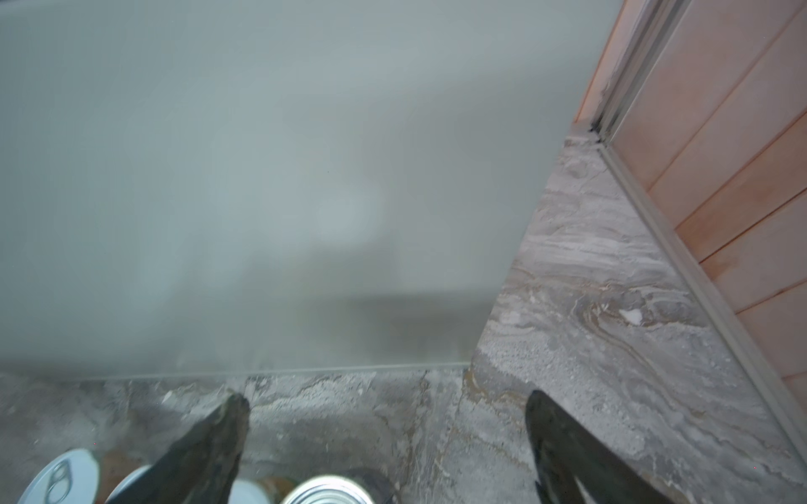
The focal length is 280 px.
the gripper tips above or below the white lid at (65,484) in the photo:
above
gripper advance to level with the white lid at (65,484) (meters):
0.076
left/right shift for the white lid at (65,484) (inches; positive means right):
-11.1
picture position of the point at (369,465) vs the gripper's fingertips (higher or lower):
lower
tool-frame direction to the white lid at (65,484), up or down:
down
